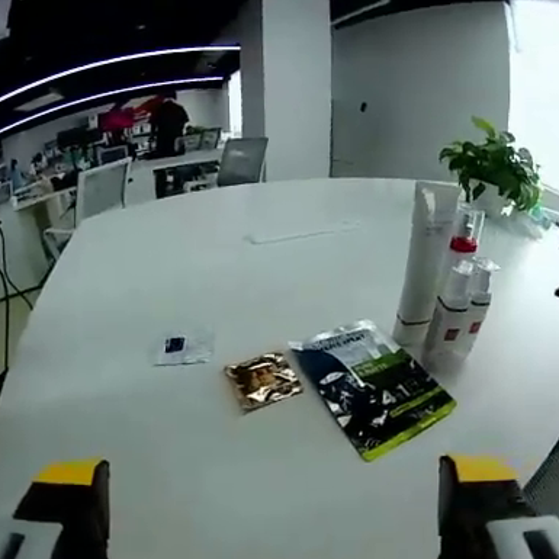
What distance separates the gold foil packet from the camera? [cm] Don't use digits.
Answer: thirty centimetres
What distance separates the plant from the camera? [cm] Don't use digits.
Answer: seventy centimetres
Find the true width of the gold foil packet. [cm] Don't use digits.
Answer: six centimetres
